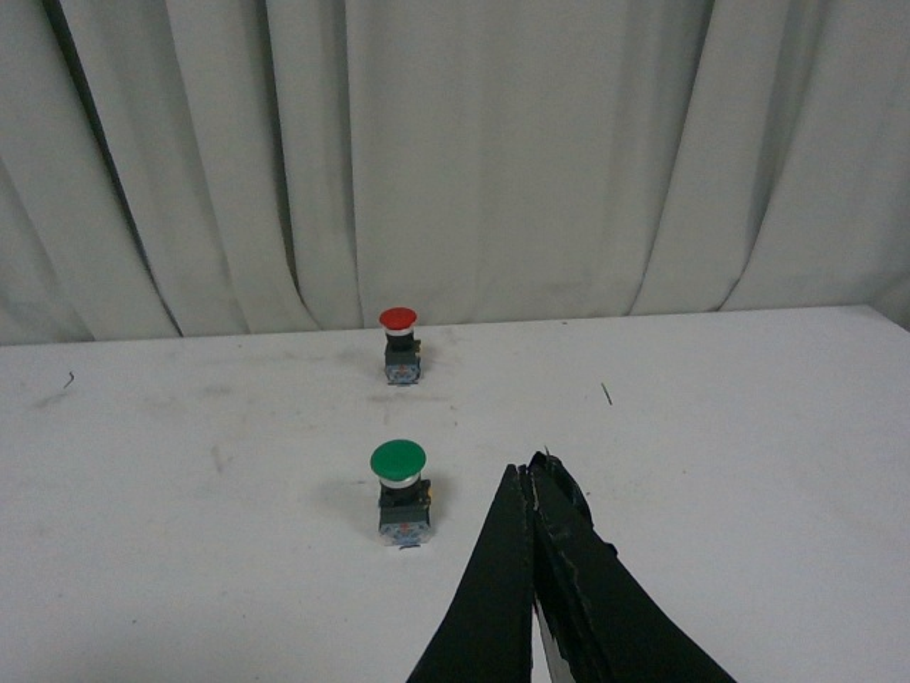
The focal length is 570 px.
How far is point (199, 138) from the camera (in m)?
0.57
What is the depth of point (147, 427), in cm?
57.9
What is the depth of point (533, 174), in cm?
62.2
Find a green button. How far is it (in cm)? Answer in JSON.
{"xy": [400, 458], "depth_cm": 40.6}
